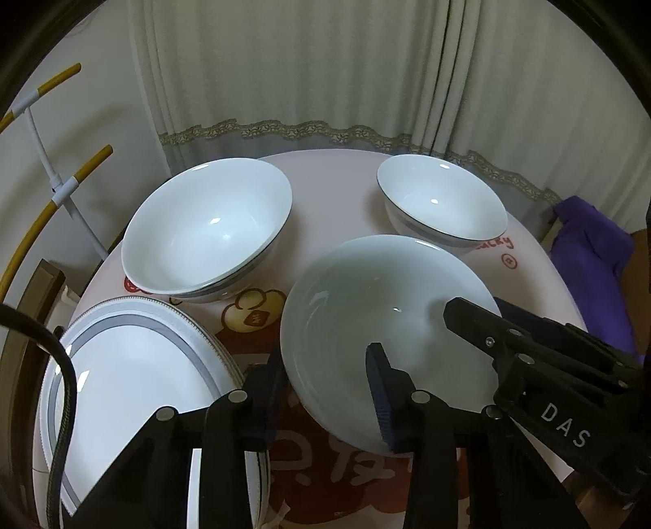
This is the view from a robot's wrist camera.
what's the real distance the spot at pixel x=431, y=86 to the spot at pixel x=256, y=119
(in m) Digits only. 0.797
Say which is nearer to the lens: the spot at pixel x=373, y=358 or the spot at pixel x=431, y=86. spot at pixel x=373, y=358
camera to the spot at pixel x=231, y=99 distance pls
(in m) Digits only. 0.936
How far away does the spot at pixel x=306, y=114 sit from the point where this was shot in m? Digits only. 0.960
What's the camera's distance to the spot at pixel x=274, y=462 in m? Digits only. 0.141
Checking: how far is the spot at pixel x=455, y=88 from my camera right now in m? Digits only. 0.630
How far away does the spot at pixel x=256, y=119 sit from the point where this was shot in m? Digits only. 1.024
